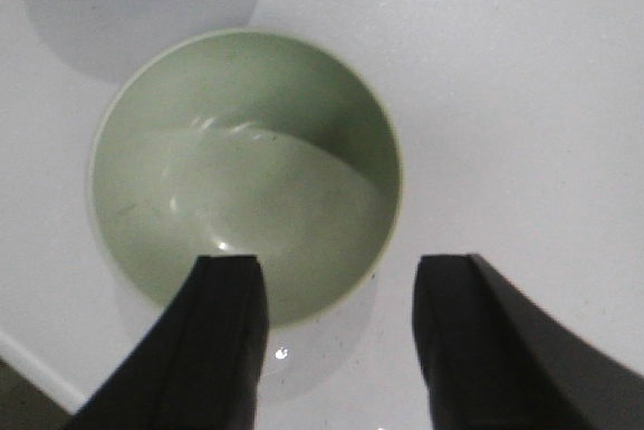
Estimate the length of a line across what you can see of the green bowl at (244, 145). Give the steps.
Actual size ~ 13.1 cm
Edge pixels: (96, 147), (397, 202)
Apparent size = sqrt((397 - 96)**2 + (202 - 147)**2) = 306 px
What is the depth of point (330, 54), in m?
0.241
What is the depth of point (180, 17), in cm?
30.8
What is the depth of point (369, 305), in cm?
28.0
